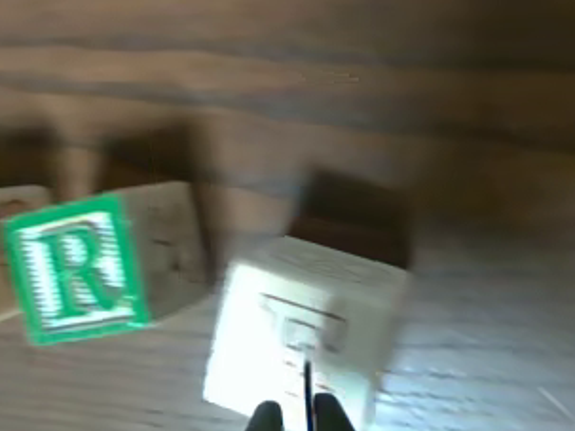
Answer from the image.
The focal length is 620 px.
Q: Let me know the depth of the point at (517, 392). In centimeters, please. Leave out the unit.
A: 13
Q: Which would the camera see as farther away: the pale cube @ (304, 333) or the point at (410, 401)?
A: point at (410, 401)
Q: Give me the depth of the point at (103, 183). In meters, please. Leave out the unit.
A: 0.15
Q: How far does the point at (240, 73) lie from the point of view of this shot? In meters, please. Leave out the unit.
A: 0.14
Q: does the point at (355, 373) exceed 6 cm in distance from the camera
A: yes
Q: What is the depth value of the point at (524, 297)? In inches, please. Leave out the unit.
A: 5
